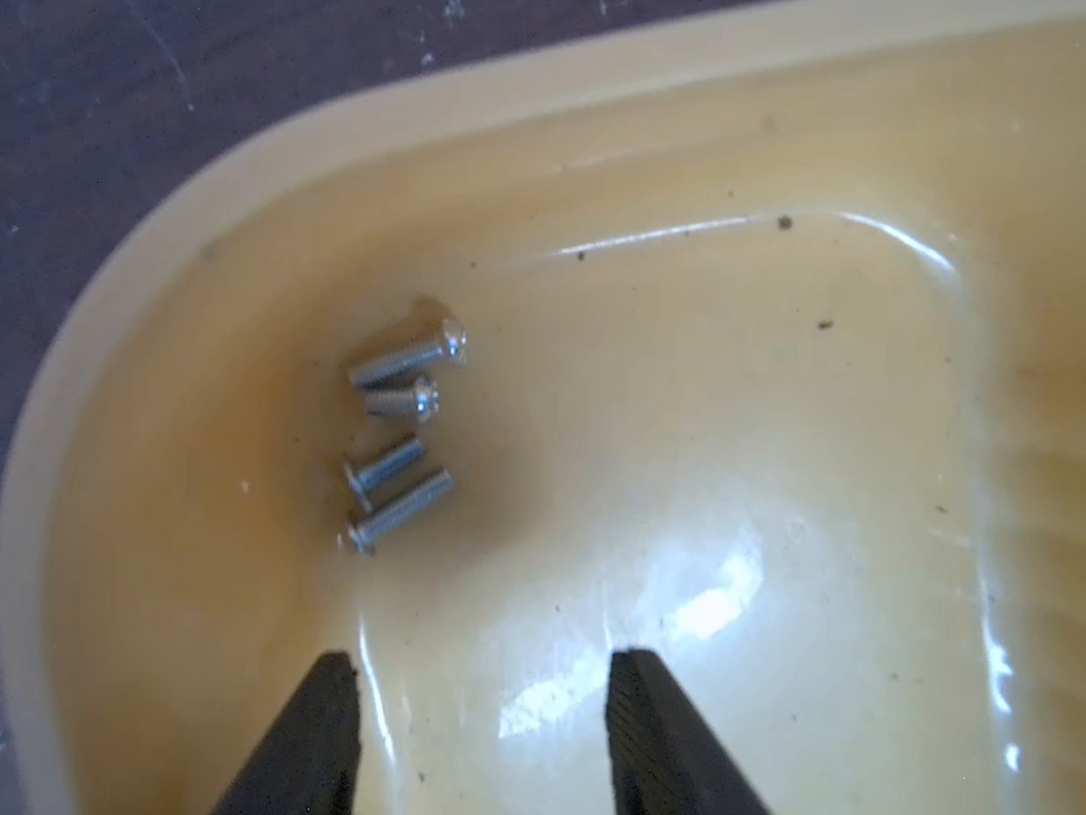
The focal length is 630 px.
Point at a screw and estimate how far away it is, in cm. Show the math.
Position in the image: (446, 344)
Edge pixels: (351, 366), (466, 338)
Apparent size = sqrt((466 - 351)**2 + (366 - 338)**2) = 118 px
True size ~ 2.3 cm
Depth = focal length * true size / apparent size = 630 * 2.3 / 118 = 12.3 cm
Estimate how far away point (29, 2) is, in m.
0.12
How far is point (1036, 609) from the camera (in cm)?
12.8
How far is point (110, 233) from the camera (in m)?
0.12
